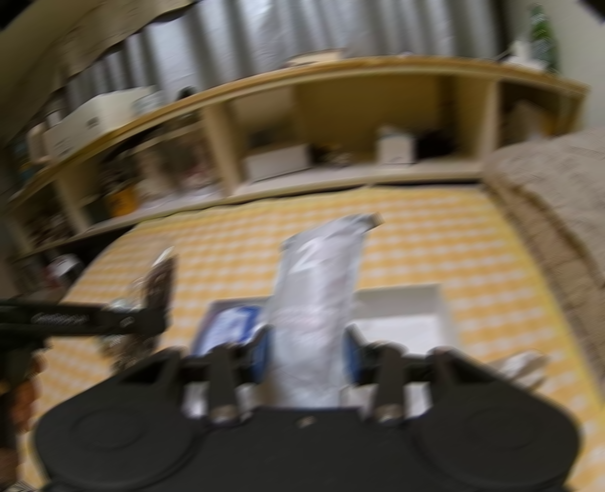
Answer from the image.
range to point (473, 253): 420 millimetres
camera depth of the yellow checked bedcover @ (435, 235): 473 millimetres
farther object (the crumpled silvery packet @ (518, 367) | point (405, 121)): point (405, 121)
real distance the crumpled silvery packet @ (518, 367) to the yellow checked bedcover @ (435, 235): 290 millimetres
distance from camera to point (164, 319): 160 millimetres
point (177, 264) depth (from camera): 544 millimetres
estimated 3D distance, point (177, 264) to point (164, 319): 425 millimetres
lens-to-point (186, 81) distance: 772 millimetres
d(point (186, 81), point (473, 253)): 1007 millimetres
